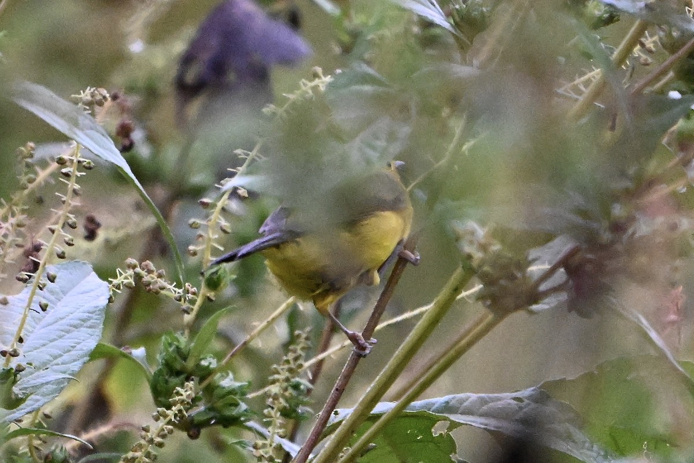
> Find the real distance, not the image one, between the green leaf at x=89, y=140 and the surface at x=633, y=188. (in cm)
20.6
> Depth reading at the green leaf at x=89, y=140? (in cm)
41.6
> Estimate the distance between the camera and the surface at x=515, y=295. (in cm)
39.7
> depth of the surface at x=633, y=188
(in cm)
34.8
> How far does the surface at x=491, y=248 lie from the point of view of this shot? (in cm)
37.2
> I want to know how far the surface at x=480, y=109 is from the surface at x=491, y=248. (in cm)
6.0
